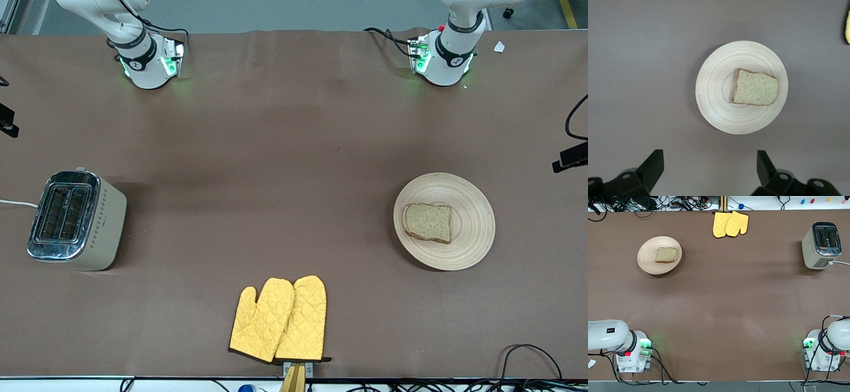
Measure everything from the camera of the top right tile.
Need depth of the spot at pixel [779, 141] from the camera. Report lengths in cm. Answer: Roughly 62.2 cm from the viewpoint.
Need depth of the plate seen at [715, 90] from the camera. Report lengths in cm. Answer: Roughly 51.9 cm from the viewpoint.
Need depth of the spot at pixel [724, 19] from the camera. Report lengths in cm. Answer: Roughly 48.6 cm from the viewpoint.
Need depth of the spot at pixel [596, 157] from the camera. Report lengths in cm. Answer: Roughly 53.3 cm from the viewpoint.
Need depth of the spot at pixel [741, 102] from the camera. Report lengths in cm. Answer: Roughly 52.8 cm from the viewpoint.
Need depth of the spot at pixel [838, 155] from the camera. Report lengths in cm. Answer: Roughly 68.0 cm from the viewpoint.
